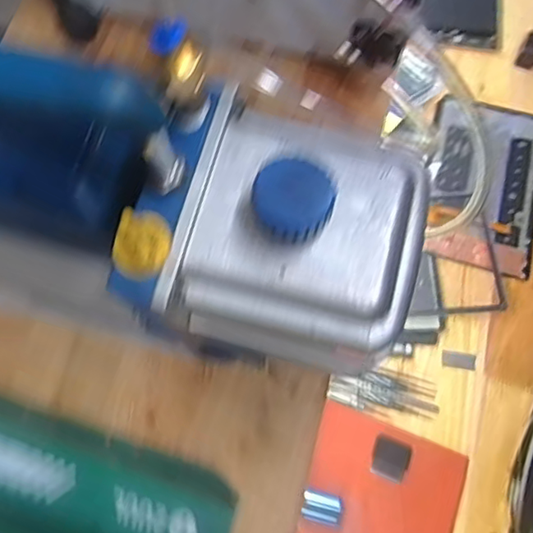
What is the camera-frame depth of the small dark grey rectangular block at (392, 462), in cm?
61.3
